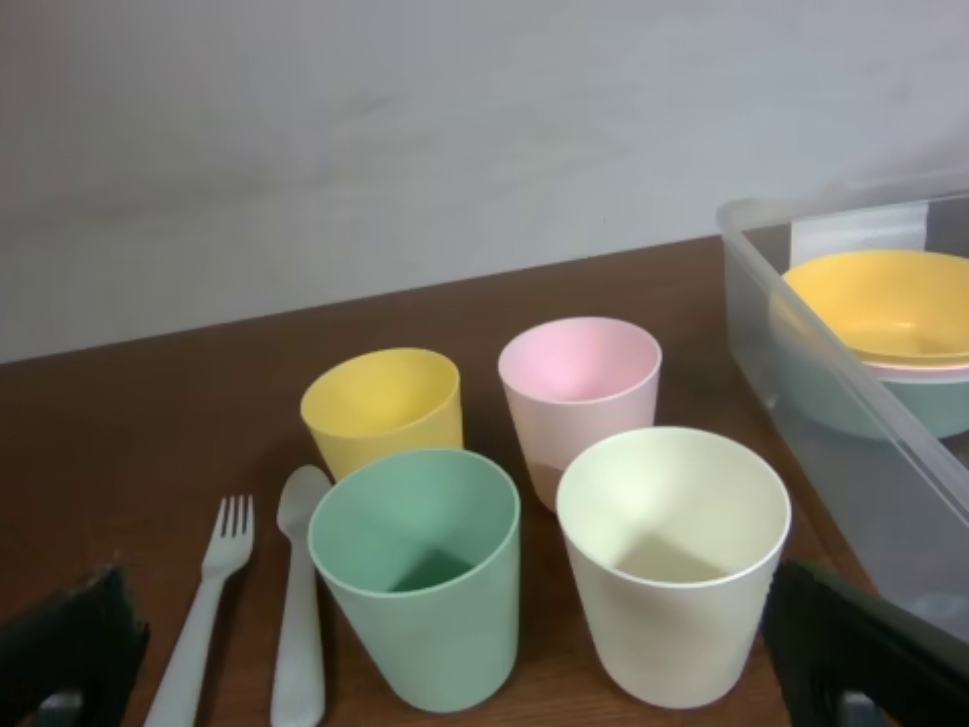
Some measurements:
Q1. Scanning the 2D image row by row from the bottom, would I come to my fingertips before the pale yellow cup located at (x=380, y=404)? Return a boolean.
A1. true

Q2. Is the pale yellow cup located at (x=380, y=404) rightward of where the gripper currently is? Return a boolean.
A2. false

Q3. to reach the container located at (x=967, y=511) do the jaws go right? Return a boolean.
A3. true

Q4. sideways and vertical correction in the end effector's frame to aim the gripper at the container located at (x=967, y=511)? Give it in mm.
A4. right: 150 millimeters, then down: 50 millimeters

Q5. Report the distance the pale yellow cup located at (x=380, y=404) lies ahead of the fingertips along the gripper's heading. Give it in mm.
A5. 236 millimeters

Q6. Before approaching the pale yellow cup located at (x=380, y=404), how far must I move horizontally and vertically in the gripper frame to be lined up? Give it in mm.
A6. left: 43 millimeters, then down: 101 millimeters

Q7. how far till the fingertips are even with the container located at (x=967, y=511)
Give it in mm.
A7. 82 millimeters

